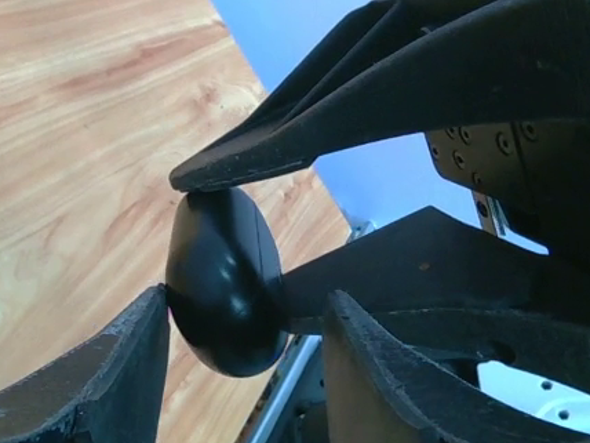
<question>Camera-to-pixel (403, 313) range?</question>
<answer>~0.155 m.</answer>
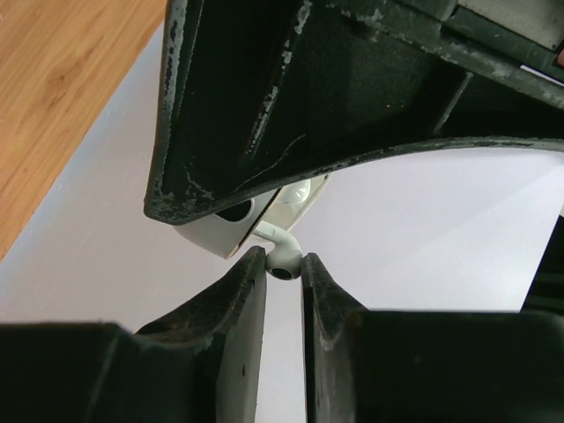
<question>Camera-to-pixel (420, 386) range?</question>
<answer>~0.030 m.</answer>
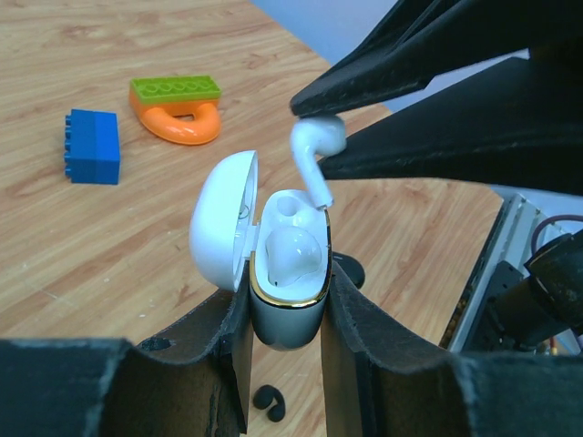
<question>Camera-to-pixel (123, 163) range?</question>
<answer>~0.382 m.</answer>
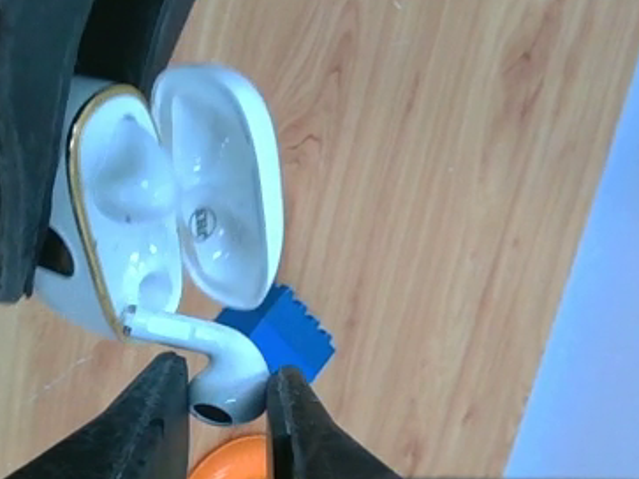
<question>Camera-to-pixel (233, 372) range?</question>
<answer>~0.139 m.</answer>
